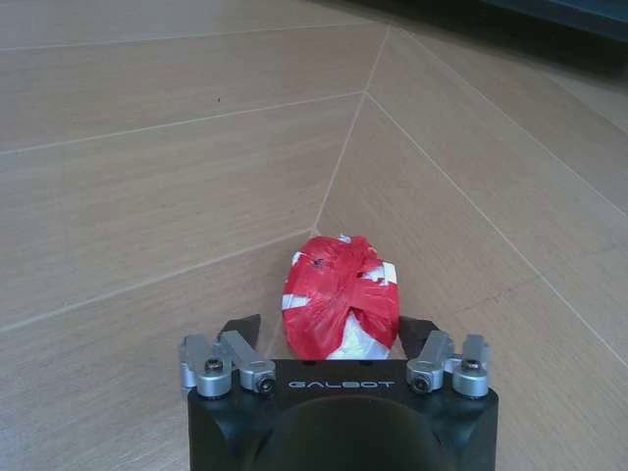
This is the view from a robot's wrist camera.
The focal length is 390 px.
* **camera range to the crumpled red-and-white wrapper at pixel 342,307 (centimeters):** 18.6
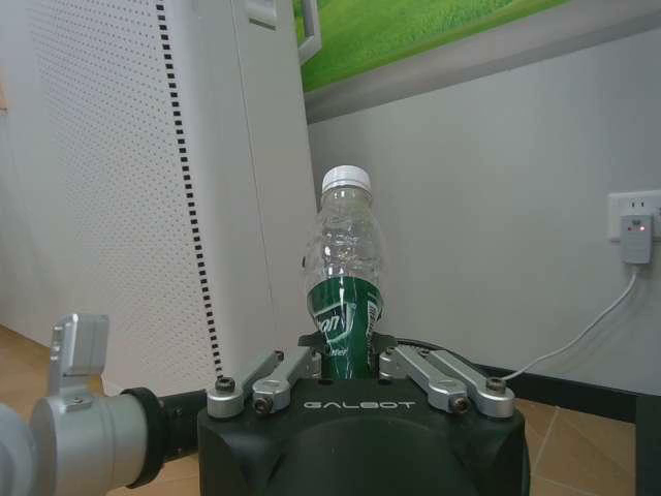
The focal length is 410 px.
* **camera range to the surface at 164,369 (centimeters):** 80.0
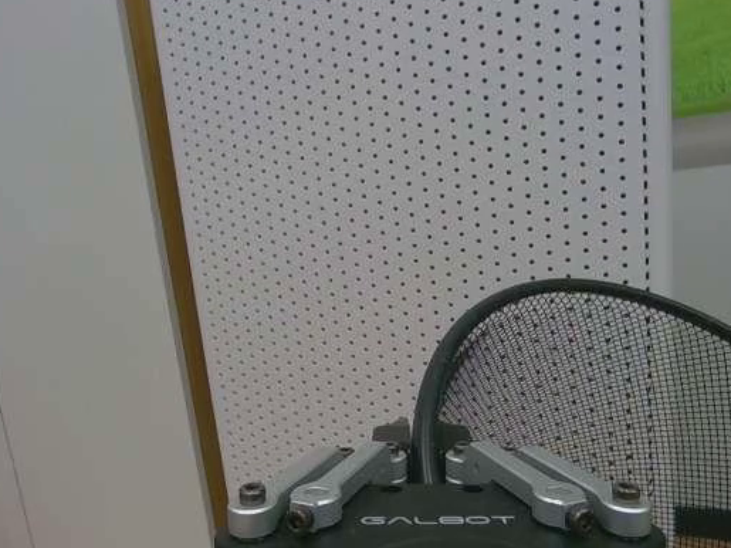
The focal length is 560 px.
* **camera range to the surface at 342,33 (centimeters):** 59.0
